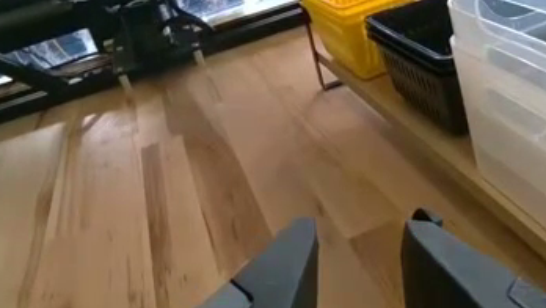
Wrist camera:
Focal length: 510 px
The approach depth from the fingertips to the black basket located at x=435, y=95 is about 22.7cm.
The left/right gap between the gripper fingers and the black basket measures 6.8cm right.
